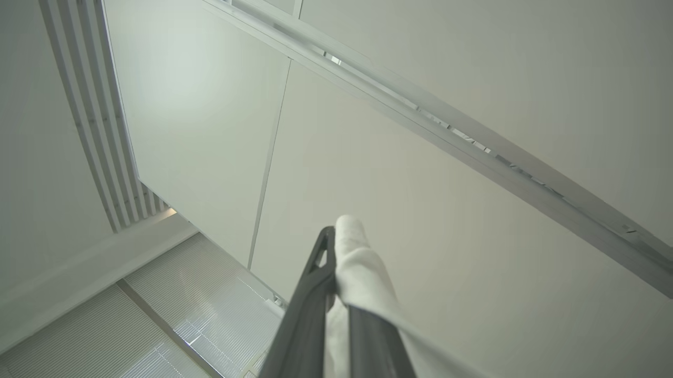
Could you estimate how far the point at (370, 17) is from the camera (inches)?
Around 18.1 in.
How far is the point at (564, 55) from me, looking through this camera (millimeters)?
The depth is 367 mm.
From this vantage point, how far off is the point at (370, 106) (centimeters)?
Roughly 51.7 cm from the viewpoint.
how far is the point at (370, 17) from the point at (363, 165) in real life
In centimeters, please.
Looks like 27.9 cm.
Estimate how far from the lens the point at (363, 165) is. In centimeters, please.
It's 59.3 cm away.
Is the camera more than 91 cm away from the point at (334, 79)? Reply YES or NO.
NO
